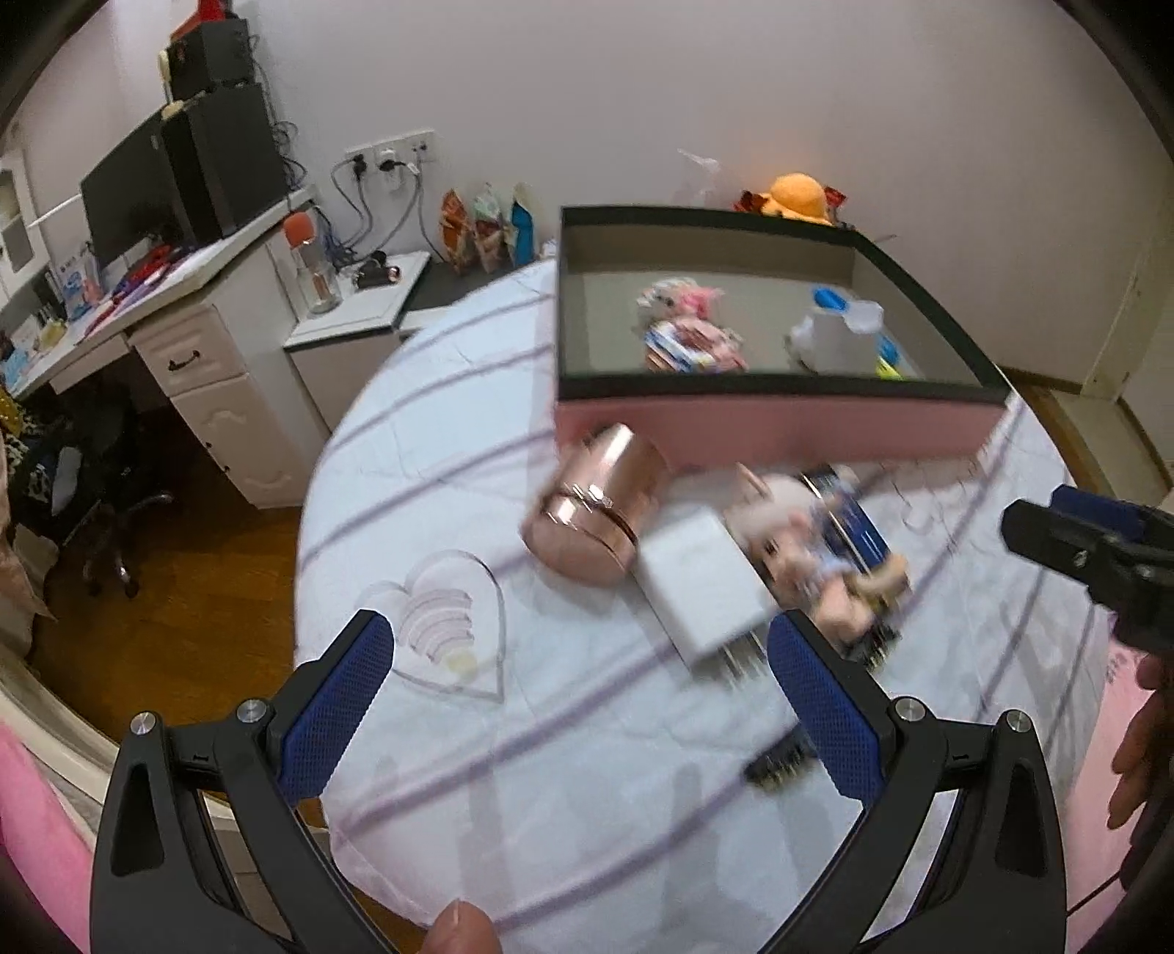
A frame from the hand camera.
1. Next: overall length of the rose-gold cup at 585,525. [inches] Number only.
2.6
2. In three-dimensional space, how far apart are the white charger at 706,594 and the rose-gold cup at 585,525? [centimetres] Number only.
5.2
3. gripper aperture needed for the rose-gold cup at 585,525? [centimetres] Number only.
3.9
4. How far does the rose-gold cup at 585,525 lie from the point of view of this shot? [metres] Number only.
0.160
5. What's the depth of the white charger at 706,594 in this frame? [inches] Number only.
6.3
